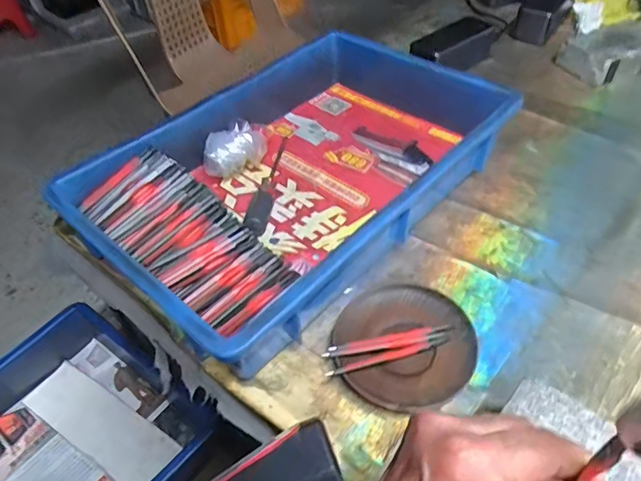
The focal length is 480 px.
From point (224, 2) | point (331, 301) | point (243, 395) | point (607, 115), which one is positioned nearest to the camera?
point (243, 395)

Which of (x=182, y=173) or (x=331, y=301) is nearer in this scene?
(x=331, y=301)

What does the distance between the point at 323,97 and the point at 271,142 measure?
13.0 centimetres

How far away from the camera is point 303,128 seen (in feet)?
2.053

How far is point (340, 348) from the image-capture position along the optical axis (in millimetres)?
391

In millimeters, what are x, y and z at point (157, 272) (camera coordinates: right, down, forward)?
(-150, 30, 442)

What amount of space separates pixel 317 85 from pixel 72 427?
553 mm

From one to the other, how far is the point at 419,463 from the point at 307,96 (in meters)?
0.552

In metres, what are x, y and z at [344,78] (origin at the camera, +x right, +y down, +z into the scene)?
(0.034, -0.230, 0.683)

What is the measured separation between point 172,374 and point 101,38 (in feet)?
5.613

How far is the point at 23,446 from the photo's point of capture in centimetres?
58.7

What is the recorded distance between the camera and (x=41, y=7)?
203.1cm

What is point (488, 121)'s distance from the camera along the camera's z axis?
0.498m

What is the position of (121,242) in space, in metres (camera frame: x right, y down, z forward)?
(-0.186, 0.002, 0.451)

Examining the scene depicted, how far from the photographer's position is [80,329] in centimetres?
65.8

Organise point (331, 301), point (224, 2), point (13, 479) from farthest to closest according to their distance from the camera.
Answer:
point (224, 2)
point (13, 479)
point (331, 301)

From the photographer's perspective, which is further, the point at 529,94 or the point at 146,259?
the point at 529,94

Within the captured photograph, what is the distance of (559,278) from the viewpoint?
445mm

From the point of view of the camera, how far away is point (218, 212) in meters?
0.471

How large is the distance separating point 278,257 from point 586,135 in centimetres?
42.4

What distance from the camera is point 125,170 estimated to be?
491mm

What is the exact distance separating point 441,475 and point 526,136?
19.94 inches

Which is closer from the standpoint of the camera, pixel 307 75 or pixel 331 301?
pixel 331 301
